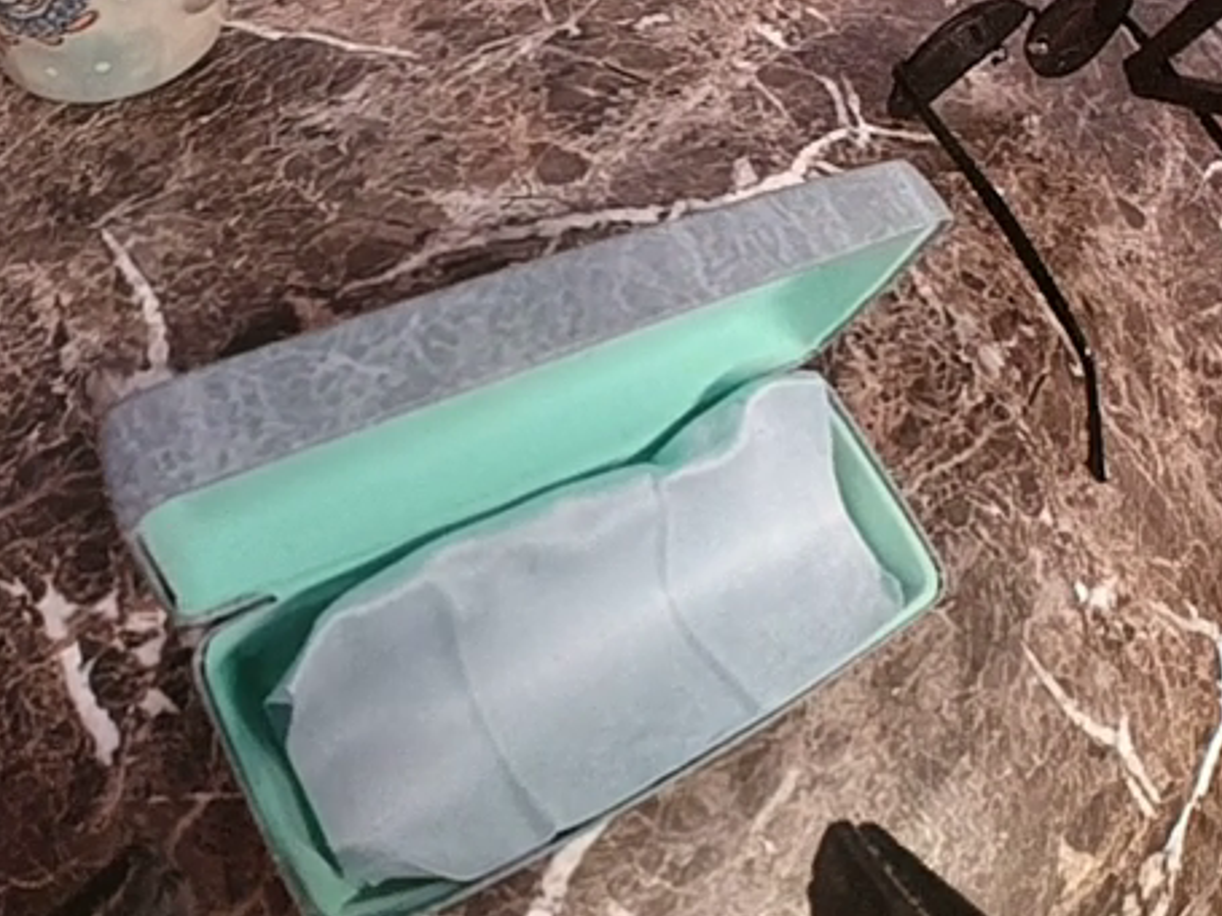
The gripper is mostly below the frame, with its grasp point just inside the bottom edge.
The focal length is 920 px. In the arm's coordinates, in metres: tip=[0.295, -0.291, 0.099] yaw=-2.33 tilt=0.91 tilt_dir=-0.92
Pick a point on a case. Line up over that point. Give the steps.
Case: at (299, 463)
Where the gripper would land: (429, 869)
Gap right in the picture ≈ -0.026 m
Gap up in the picture ≈ 0.052 m
Picture right, in the arm's axes = (cos(yaw), sin(yaw)) = (cos(-2.33), sin(-2.33)) = (-0.688, -0.725)
Picture up, in the arm's axes = (-sin(yaw), cos(yaw)) = (0.725, -0.688)
Move = gap right · picture right + gap up · picture up = -0.026 · (-0.688, -0.725) + 0.052 · (0.725, -0.688) = (0.056, -0.017) m
New position = tip + move = (0.295, -0.291) + (0.056, -0.017) = (0.351, -0.308) m
Distance to move = √(0.056² + (-0.017)²) = 0.059 m
Lined up to begin with (within 0.02 m)? 0.059 ≥ 0.02, so no
